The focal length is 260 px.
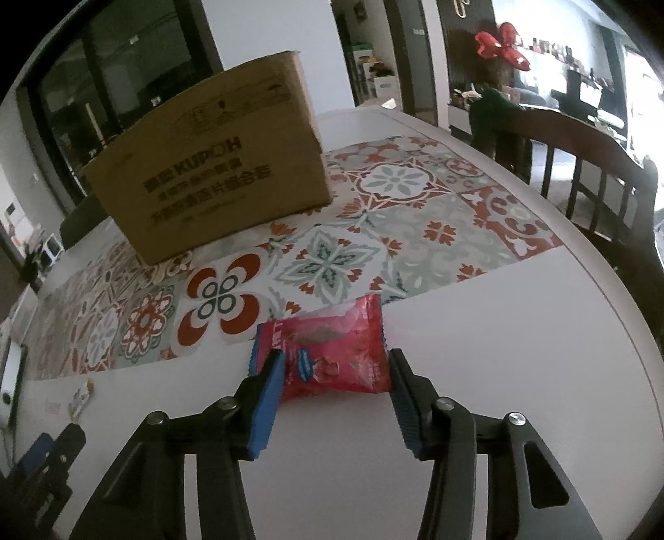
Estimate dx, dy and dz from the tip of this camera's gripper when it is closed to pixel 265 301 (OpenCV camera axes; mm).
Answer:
(-50, -26, 45)

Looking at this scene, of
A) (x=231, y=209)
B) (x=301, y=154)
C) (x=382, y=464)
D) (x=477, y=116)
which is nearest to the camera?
(x=382, y=464)

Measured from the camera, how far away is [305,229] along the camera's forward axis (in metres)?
0.22

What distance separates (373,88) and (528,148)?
3315 millimetres

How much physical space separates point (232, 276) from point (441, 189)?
208mm

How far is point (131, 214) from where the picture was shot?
0.19m

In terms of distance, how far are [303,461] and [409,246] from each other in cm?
15.4

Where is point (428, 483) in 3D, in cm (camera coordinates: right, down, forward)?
(4.2, 8.9, 8.4)

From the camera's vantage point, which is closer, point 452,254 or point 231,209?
point 452,254

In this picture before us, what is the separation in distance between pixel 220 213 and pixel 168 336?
0.12 m

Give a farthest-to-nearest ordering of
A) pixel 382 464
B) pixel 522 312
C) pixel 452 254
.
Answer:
pixel 452 254 > pixel 522 312 > pixel 382 464

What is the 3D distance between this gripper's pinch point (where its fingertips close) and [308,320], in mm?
25

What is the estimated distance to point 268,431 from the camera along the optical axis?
7.7 cm

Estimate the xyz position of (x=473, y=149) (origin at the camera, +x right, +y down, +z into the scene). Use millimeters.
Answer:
(180, -179, 267)

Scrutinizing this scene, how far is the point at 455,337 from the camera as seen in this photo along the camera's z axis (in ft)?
0.42

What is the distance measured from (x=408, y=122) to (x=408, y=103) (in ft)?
10.43

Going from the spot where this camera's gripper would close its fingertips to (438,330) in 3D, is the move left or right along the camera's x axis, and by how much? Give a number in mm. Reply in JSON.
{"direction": "right", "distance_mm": 56}

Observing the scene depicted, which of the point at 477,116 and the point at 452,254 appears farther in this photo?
the point at 477,116

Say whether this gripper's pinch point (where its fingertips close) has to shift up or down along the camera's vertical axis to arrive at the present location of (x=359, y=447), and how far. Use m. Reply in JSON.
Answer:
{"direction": "down", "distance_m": 0.039}

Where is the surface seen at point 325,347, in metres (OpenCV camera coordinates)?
(-0.005, 0.028, 0.116)

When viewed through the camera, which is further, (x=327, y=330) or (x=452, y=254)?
(x=452, y=254)

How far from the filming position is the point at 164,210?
0.20 meters

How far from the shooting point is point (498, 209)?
187 mm

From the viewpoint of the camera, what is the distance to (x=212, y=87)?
0.13 m

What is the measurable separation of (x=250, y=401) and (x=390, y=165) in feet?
0.91

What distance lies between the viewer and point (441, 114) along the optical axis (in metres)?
1.97

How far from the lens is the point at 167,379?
146 mm
